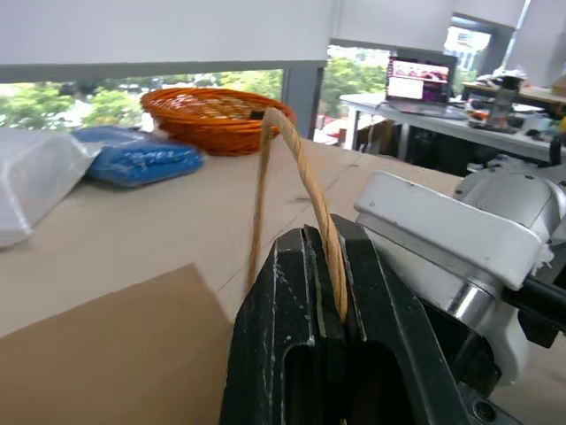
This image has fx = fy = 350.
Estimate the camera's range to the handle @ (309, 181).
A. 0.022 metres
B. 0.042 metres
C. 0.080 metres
C. 0.080 metres
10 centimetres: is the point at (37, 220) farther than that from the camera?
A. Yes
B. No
A. Yes
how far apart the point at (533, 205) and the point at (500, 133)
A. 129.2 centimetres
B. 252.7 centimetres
A. 129.2 centimetres
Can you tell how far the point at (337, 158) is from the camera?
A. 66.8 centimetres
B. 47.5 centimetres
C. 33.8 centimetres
A. 66.8 centimetres
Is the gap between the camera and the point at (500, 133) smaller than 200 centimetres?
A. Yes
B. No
A. Yes
